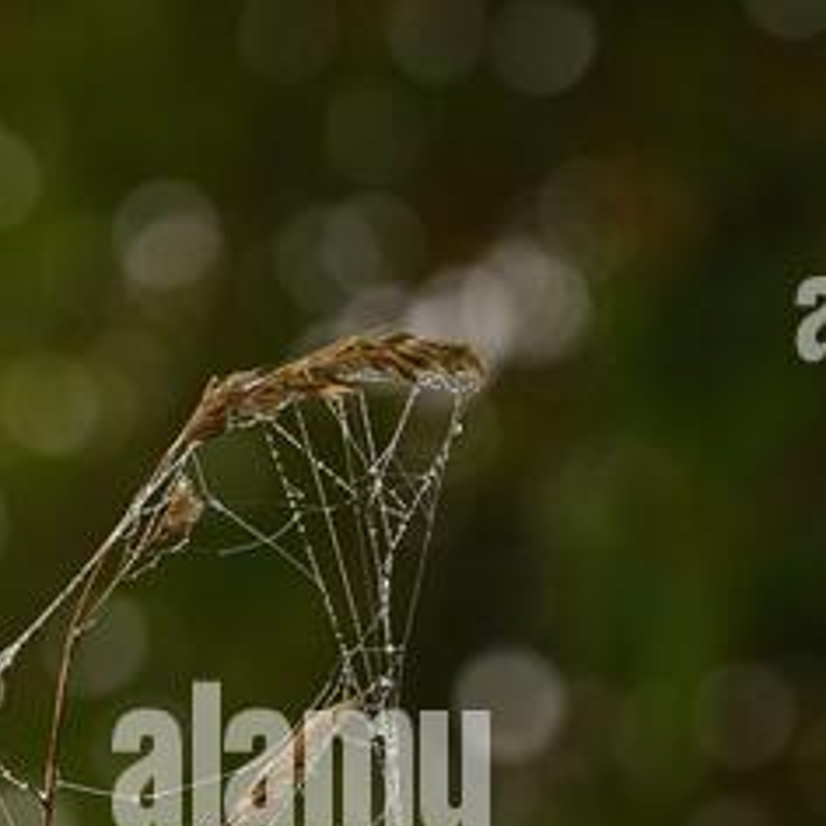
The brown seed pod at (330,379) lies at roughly 15.5 inches from the camera.
